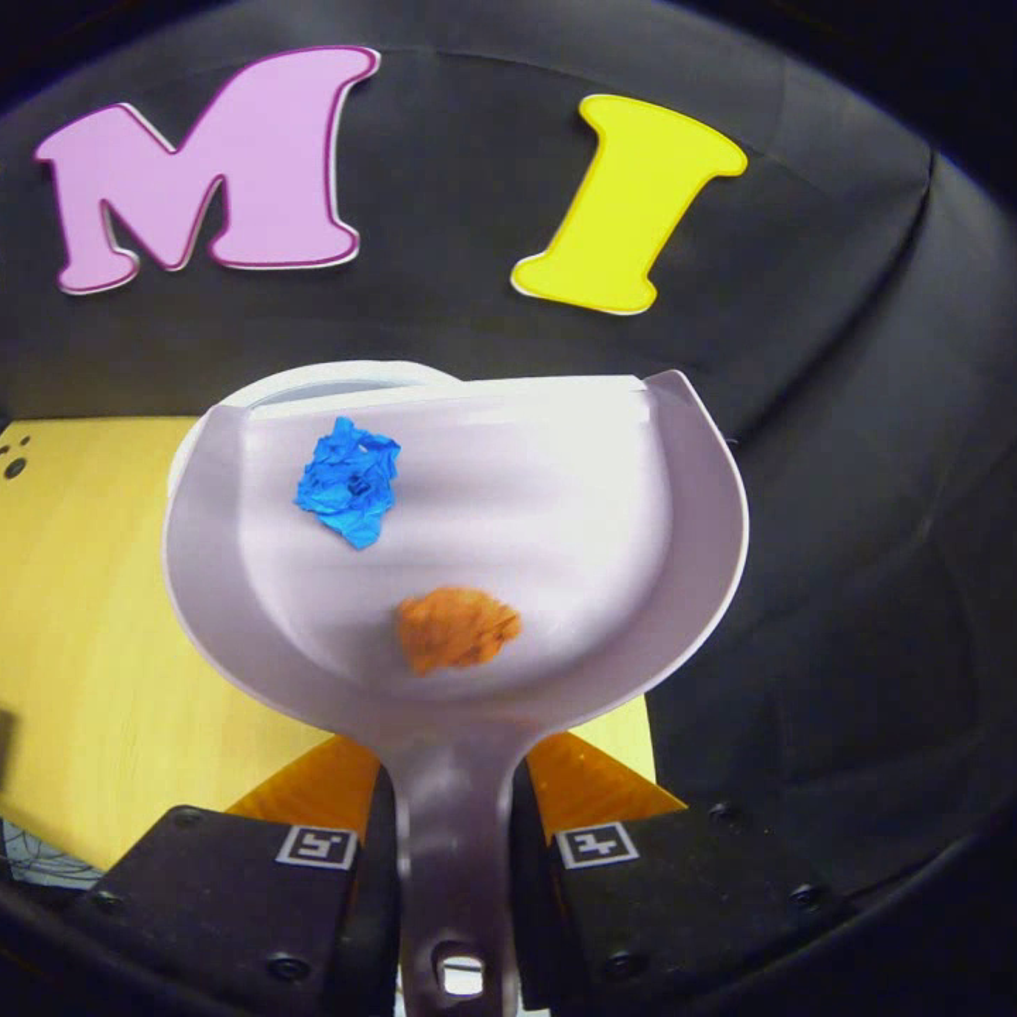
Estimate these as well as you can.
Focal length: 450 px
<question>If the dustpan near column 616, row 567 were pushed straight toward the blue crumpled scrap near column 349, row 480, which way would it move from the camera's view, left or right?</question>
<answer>left</answer>
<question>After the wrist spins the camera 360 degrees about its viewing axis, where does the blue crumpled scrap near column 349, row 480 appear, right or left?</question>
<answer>left</answer>
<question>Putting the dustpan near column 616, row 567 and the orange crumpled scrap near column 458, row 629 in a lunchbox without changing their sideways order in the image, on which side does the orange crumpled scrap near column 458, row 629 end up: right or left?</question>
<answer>left</answer>
